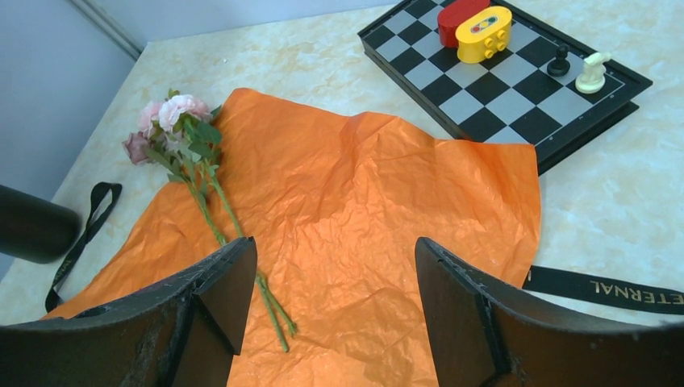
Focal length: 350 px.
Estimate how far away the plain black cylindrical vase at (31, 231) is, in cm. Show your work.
Real size ≈ 9.4 cm
Opposite edges: (23, 258), (42, 199)
Size in the image = √((42 - 23)² + (258 - 199)²) = 62 px
Distance = focal length · real size / size in the image = 350 · 9.4 / 62 = 53.1 cm
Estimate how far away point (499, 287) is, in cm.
9.1
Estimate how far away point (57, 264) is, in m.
0.573
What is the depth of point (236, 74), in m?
0.634
